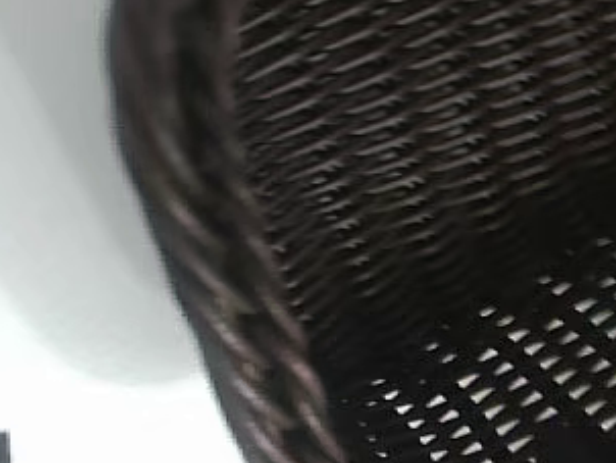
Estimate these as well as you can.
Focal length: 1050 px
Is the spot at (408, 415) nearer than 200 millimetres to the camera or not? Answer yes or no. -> No.
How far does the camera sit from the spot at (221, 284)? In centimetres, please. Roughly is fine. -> 17 centimetres.
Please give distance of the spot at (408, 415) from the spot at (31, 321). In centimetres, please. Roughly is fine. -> 10 centimetres.
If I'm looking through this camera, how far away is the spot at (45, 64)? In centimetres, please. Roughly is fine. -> 24 centimetres.
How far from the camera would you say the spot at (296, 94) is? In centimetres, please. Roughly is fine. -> 25 centimetres.
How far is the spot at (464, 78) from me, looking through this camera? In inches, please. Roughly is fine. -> 11 inches.
